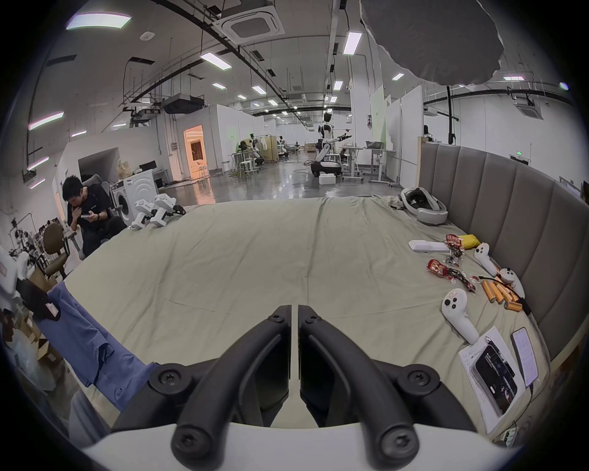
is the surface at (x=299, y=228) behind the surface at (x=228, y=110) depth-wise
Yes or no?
No
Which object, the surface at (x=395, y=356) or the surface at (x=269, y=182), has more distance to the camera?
Looks like the surface at (x=269, y=182).
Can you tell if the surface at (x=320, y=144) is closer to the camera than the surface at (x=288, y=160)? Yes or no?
Yes
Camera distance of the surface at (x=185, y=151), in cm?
It's about 594 centimeters away.
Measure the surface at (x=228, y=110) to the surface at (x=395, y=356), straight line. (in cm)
About 831 centimeters apart.
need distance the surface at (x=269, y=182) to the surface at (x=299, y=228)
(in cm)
Close to 371 centimeters.
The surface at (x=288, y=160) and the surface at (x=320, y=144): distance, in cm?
Close to 262 centimeters.
